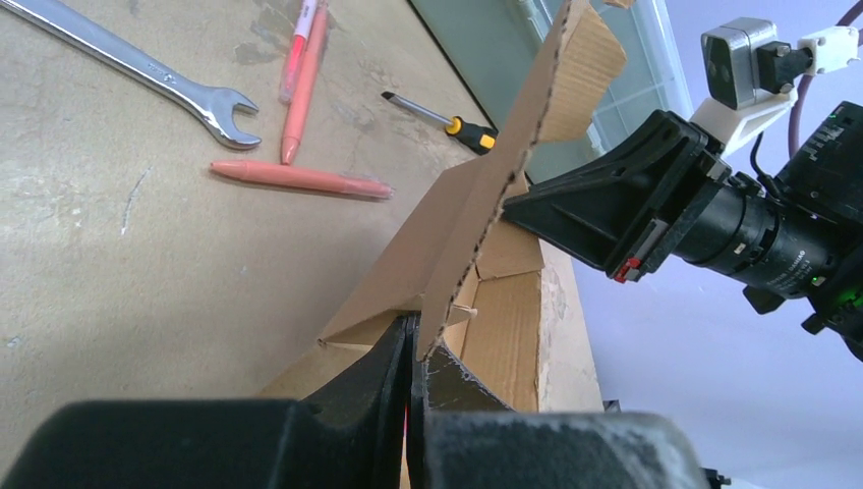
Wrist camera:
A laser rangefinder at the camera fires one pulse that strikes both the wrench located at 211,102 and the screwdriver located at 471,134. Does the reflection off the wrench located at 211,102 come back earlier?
Yes.
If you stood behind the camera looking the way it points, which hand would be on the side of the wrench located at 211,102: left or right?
Left.
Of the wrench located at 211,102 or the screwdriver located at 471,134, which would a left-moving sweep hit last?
The wrench.
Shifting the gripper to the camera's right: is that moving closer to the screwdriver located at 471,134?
Yes.
